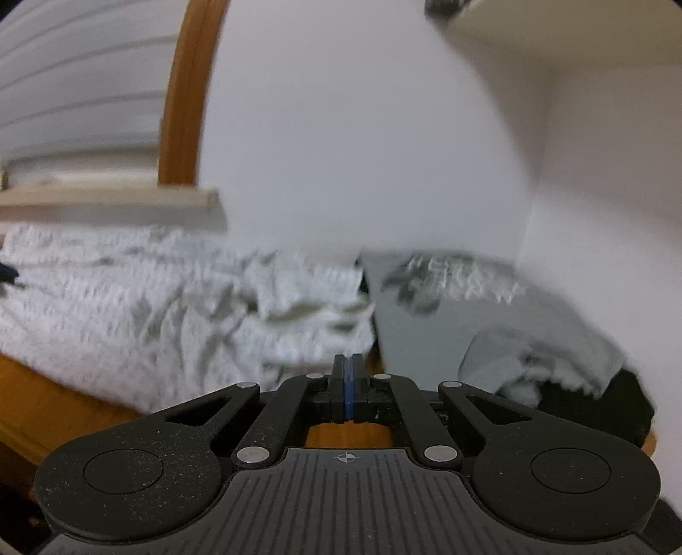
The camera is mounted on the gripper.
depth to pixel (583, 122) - 362 millimetres
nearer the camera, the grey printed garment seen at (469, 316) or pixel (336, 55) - the grey printed garment seen at (469, 316)
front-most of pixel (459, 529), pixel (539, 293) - pixel (459, 529)
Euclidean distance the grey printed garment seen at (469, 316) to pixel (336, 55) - 434 millimetres
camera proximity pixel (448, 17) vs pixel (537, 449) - pixel (537, 449)
